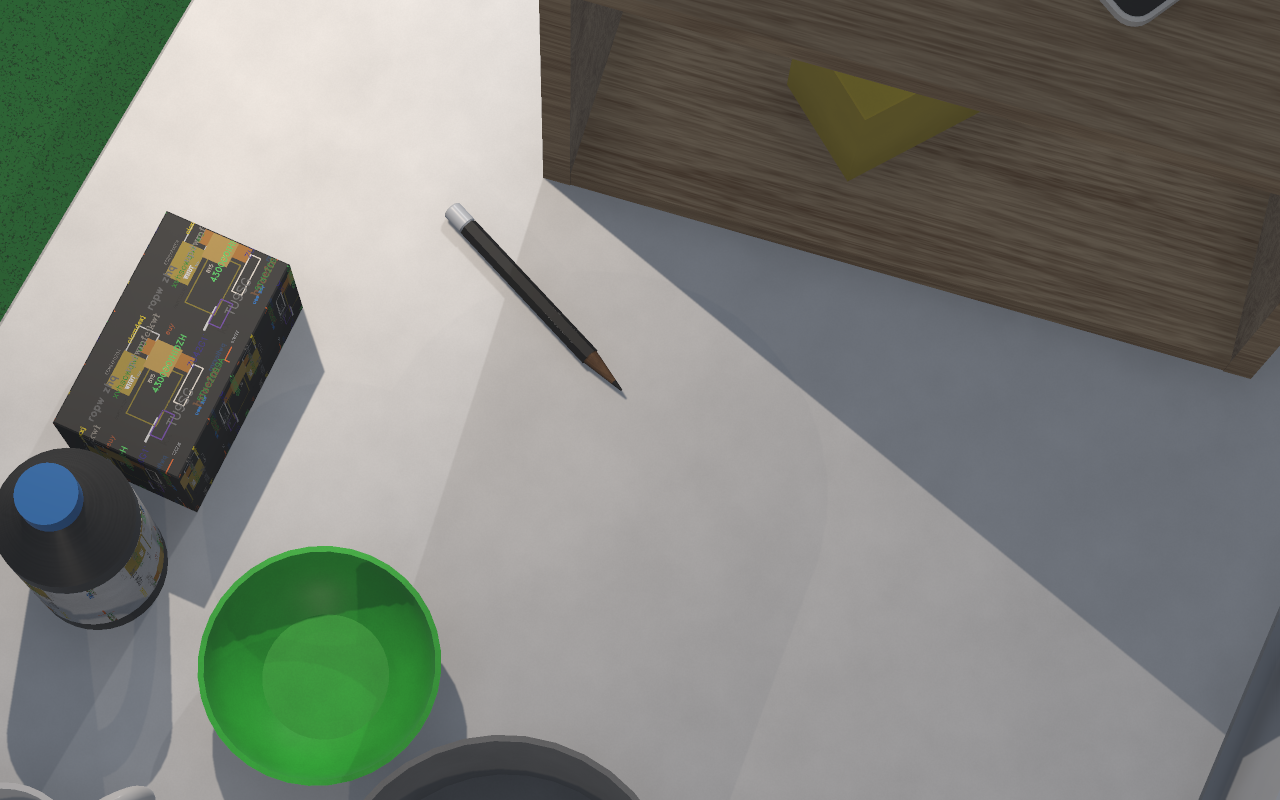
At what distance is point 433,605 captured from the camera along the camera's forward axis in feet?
4.35

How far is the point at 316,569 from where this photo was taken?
1.31 meters

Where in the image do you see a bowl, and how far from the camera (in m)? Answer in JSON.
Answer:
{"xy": [319, 665], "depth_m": 1.312}

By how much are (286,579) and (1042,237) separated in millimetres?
443

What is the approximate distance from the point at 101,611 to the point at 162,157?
0.869 feet

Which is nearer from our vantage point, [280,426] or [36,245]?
[280,426]

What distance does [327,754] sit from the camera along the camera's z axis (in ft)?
4.24

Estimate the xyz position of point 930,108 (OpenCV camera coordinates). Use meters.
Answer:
(0.153, -0.154, 1.344)

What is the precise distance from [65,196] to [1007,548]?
0.97 metres

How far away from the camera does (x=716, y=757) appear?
4.292ft

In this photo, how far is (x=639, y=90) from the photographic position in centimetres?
139.7

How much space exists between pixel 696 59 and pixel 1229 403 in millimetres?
344

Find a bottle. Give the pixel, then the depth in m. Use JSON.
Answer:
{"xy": [81, 538], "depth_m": 1.208}

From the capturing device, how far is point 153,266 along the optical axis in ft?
4.27

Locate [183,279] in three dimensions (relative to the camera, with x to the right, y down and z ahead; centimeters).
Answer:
(-23.3, -6.2, 130.1)

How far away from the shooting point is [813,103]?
137.1cm

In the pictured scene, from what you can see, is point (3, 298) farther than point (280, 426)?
Yes

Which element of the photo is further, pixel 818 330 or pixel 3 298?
pixel 3 298

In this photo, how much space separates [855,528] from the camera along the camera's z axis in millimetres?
1345
